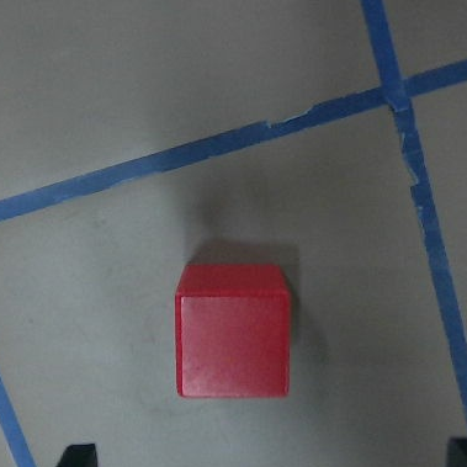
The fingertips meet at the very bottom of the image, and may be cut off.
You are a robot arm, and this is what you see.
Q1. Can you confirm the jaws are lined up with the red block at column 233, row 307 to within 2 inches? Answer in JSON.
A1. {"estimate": true}

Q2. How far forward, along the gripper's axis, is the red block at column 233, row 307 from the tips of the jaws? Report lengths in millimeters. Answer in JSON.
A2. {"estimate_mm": 81}

